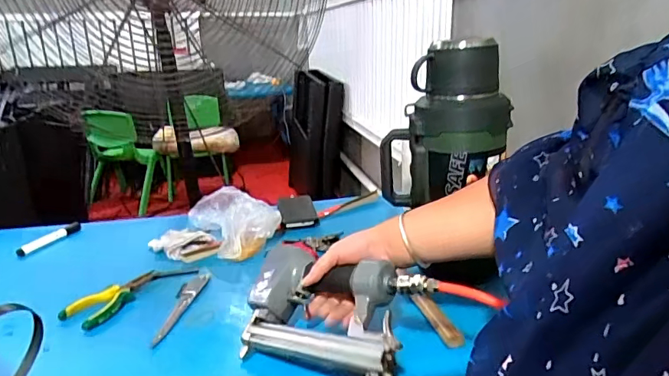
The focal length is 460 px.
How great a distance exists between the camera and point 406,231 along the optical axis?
0.551 metres

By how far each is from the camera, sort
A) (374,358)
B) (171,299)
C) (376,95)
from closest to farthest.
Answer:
(374,358)
(171,299)
(376,95)

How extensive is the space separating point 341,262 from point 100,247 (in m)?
0.575

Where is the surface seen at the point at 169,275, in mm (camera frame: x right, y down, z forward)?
(-289, 154, 803)

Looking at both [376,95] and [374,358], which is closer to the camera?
[374,358]

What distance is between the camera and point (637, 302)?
0.190 m

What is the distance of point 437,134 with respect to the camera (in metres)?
0.677

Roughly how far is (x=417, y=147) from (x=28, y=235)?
0.842m

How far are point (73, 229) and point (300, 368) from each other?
691mm

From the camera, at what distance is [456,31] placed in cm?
112.8

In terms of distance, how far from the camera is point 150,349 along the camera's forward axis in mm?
610

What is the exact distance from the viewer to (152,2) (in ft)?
3.644

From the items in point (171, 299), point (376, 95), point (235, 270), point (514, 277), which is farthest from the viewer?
point (376, 95)

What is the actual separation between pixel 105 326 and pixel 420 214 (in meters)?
0.476

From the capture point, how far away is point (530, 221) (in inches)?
16.13

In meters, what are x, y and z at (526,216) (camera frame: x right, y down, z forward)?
(0.176, 0.026, 0.415)

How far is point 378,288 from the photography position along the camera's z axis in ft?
1.749

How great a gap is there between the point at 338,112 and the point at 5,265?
161.9 centimetres

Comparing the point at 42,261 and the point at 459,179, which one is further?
the point at 42,261

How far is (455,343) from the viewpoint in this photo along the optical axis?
0.588m

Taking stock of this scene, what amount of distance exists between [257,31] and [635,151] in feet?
3.490

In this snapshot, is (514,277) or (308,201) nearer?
(514,277)

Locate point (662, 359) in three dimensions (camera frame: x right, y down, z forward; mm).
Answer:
(121, 63, 167)
